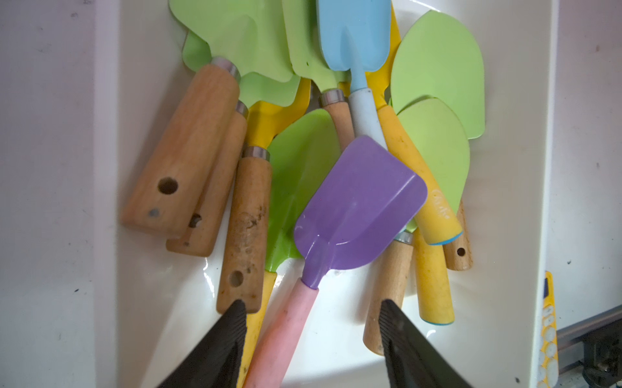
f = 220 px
**Ignoring left-right and up-down, how far ahead of the fingers along the gripper's pointing direction is the purple shovel located at (360,201)?**
about 5.5 cm

**How deep is the storage box located at (505,201) relative to the fingertips, in the gripper's pointing direction?**
about 8.1 cm

**How far should the hand move laterally to line up with the purple shovel located at (360,201)?**
right by 3.0 cm

**Should the end effector go left or right so it's aligned with the storage box located at (505,201)?**
right

